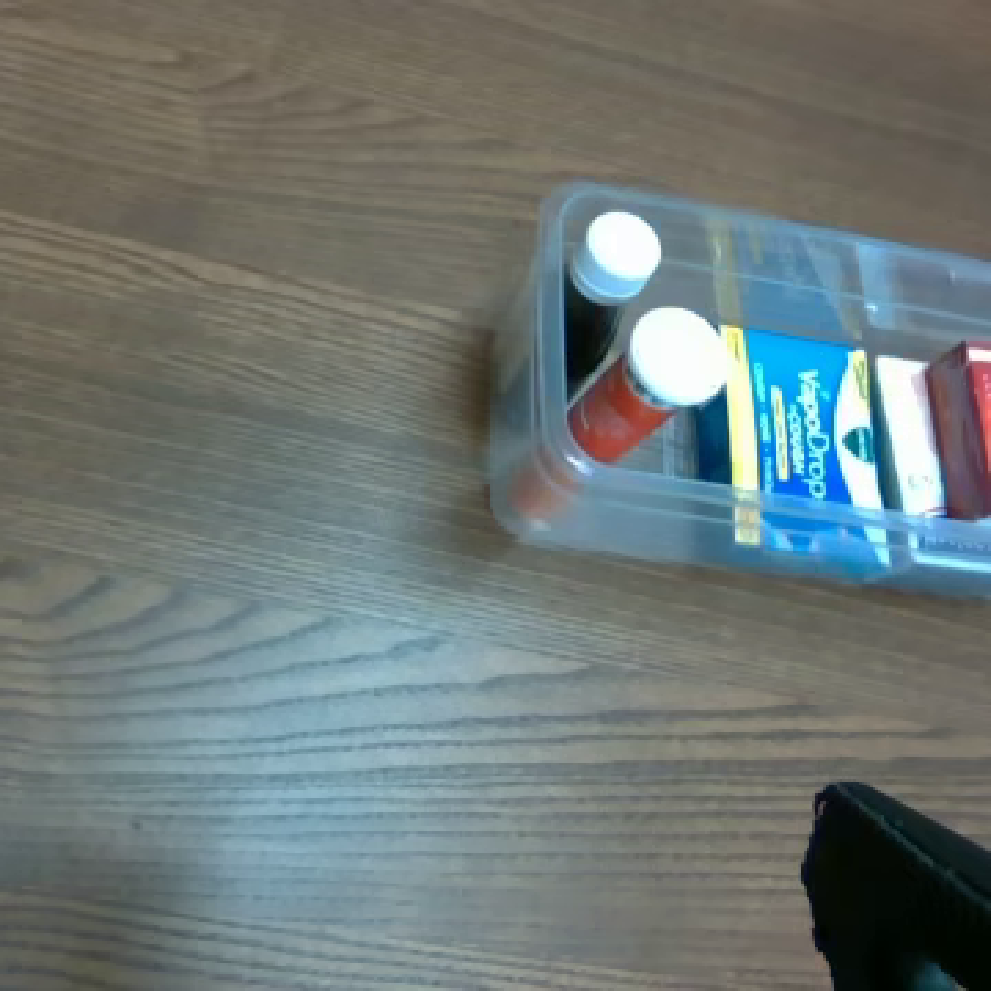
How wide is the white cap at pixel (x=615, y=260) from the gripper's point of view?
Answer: Somewhere near 2.7 cm.
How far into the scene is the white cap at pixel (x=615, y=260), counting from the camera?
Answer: Depth: 32.9 cm.
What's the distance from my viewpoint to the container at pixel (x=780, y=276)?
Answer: That's 39.9 cm.
